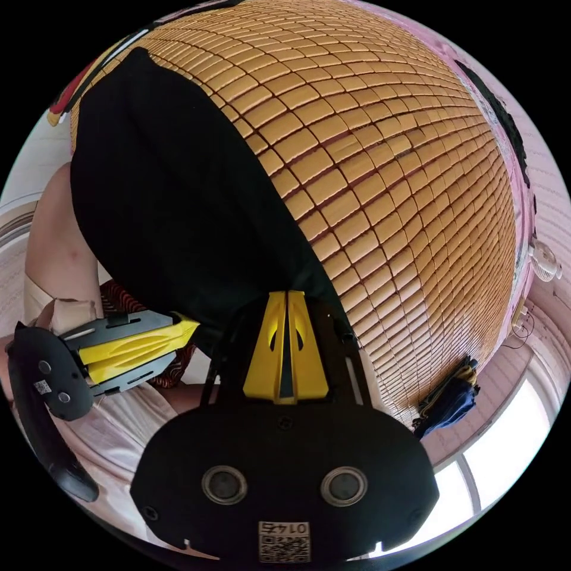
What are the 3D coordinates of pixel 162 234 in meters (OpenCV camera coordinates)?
(-0.159, -0.073, 0.171)

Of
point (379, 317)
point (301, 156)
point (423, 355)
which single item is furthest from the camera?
point (423, 355)

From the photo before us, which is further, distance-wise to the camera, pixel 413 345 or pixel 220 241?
pixel 413 345

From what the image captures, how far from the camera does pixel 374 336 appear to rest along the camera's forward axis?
28.2 centimetres

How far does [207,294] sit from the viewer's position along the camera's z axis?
0.689ft

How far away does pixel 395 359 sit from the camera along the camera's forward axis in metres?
0.318

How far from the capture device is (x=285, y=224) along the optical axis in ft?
0.621

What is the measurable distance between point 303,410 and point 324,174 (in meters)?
0.228

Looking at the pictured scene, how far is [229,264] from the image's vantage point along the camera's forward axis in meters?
0.199

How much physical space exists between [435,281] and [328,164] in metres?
0.296

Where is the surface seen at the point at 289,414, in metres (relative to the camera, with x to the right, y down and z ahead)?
(0.001, 0.040, 0.046)

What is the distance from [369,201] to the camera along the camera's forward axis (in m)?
0.192

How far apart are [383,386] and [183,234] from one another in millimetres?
535

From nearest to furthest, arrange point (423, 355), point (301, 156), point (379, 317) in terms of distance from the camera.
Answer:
point (301, 156) < point (379, 317) < point (423, 355)

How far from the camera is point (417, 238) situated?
220 millimetres

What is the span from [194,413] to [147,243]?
225 millimetres

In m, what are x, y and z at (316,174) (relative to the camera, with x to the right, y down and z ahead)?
(0.036, -0.144, 0.174)

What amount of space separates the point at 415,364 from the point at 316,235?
1.424ft

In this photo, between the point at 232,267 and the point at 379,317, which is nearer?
the point at 232,267

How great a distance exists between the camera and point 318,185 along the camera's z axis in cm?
17.9

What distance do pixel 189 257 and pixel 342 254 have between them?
20.2 cm

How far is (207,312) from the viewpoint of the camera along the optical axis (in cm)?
22.0
